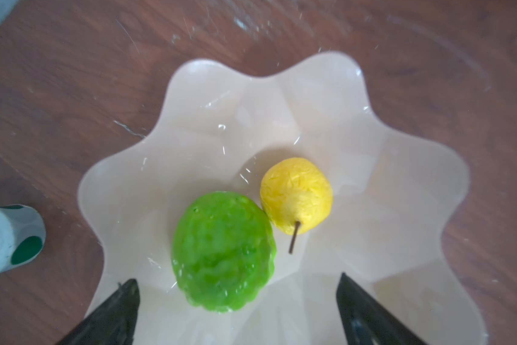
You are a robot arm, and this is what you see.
Q: Poking the fruit bowl seen at (409, 157) so it moves away from the image's vertical centre line: right or left side?
A: Left.
Q: If the camera had to dodge the fruit bowl seen at (409, 157), which way should it dodge, right or left?
A: Left.
